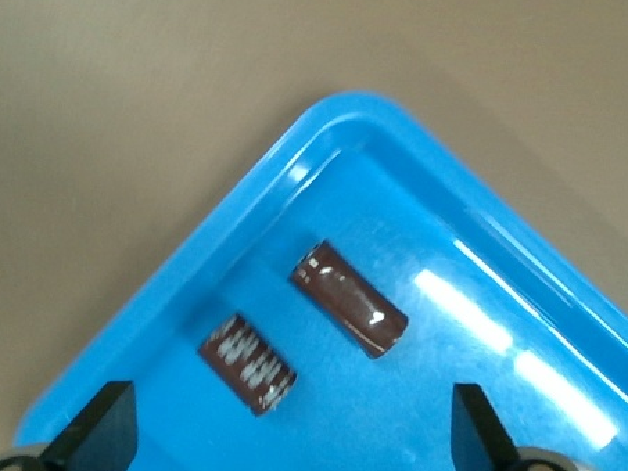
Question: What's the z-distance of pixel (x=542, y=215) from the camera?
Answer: Around 30.2 centimetres.

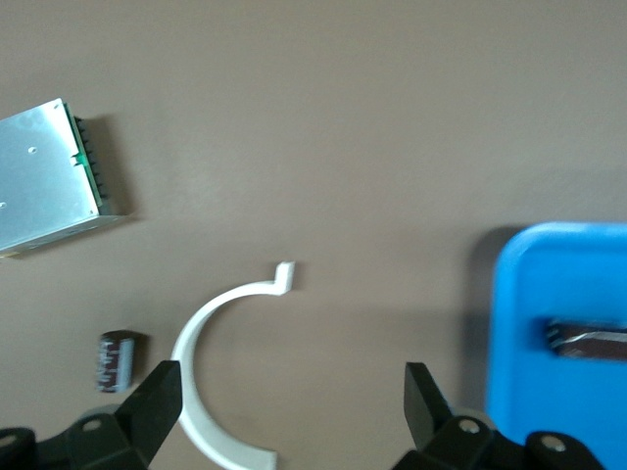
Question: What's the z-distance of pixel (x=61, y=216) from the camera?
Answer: Around 30.2 centimetres.

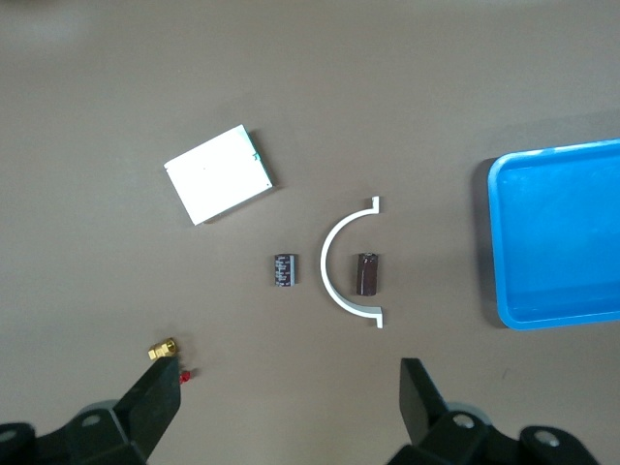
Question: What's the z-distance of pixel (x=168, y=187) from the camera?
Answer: Around 58.4 centimetres.

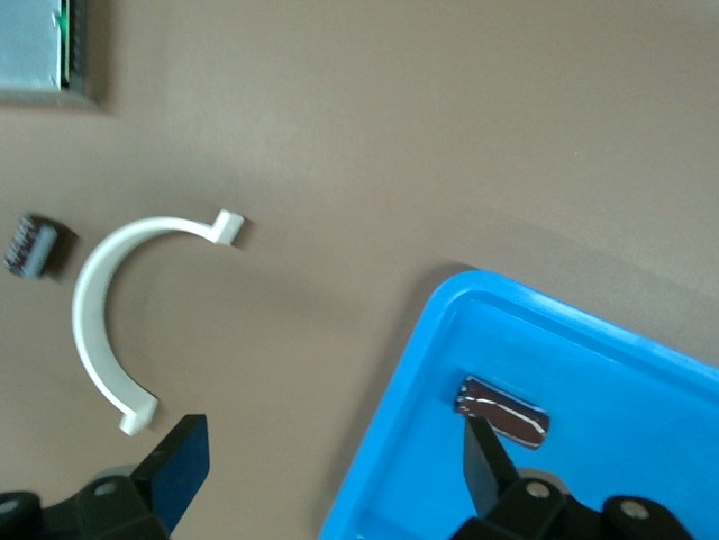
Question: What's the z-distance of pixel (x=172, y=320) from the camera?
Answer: Around 35.8 centimetres.

